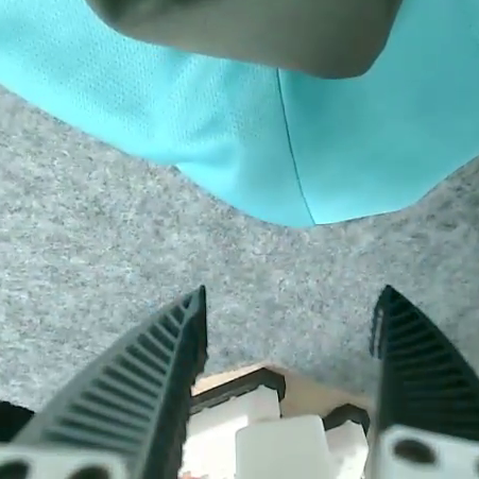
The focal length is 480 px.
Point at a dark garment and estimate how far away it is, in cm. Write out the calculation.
Pixel: (320, 22)
Opposite edges: (107, 23), (392, 23)
Apparent size = 392 − 107 = 285 px
Real size ≈ 7.0 cm
Depth = focal length × real size / apparent size = 480 × 7.0 / 285 = 11.8 cm
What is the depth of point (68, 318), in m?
0.208
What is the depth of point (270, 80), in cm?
14.1
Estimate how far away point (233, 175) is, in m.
0.153
